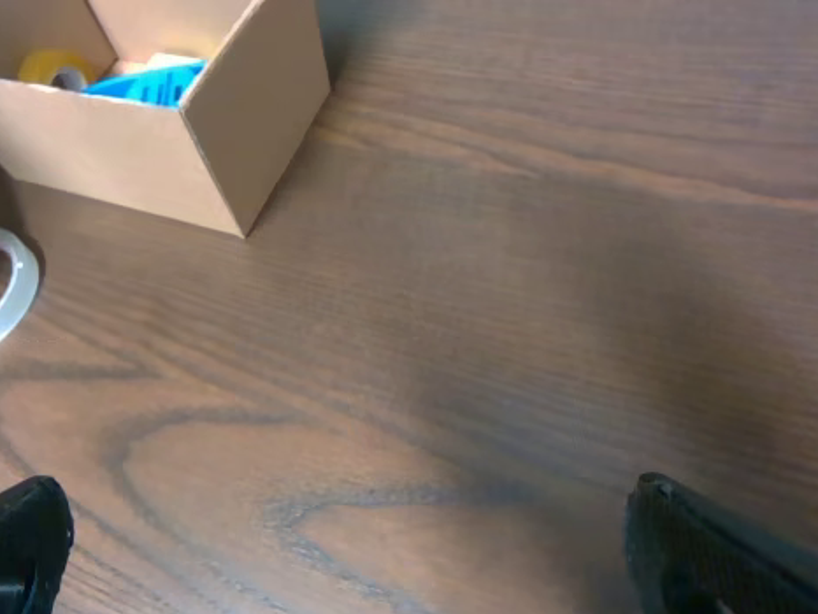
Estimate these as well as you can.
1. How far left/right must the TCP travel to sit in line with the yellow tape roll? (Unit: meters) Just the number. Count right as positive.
-0.197
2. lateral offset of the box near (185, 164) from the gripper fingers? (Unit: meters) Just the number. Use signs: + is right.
-0.083
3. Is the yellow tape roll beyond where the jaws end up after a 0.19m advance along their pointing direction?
yes
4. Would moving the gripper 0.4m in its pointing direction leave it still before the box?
no
